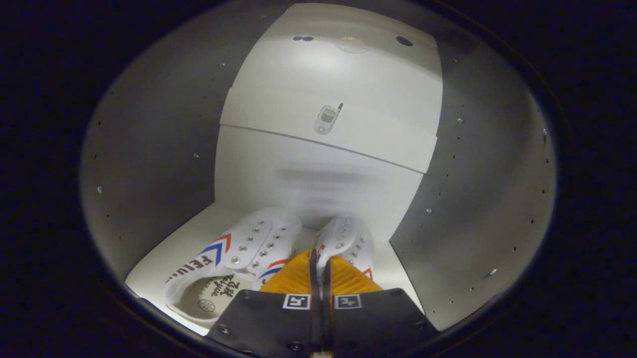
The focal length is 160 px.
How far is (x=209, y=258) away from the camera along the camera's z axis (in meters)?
0.108

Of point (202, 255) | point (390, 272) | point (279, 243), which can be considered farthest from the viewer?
point (390, 272)

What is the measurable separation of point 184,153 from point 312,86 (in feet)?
0.651

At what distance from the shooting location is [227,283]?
106 millimetres

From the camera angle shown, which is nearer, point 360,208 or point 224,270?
point 224,270

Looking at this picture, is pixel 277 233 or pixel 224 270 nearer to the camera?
pixel 224 270

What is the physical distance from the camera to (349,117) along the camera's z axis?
19.8 cm

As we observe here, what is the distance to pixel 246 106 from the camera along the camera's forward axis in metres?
0.191

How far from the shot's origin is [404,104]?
0.619 feet

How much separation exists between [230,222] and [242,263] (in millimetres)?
126

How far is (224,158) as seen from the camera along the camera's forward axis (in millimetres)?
220

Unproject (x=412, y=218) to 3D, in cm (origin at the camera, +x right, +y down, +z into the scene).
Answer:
(14.1, 5.9, 22.3)

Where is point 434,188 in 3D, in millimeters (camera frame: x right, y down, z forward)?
(157, 5, 192)

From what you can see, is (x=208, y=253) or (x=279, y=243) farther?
(x=279, y=243)

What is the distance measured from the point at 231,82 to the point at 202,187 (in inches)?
7.70

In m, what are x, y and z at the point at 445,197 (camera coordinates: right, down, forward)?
(0.157, 0.017, 0.165)

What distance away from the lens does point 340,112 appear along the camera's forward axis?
0.643 ft

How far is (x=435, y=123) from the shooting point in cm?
19.5

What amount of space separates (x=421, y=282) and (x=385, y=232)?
12.9 centimetres

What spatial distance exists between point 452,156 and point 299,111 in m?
0.217

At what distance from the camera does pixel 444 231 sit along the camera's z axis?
149 mm

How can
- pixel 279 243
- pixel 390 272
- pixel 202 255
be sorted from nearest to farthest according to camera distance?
1. pixel 202 255
2. pixel 279 243
3. pixel 390 272

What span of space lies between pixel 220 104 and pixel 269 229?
218 millimetres
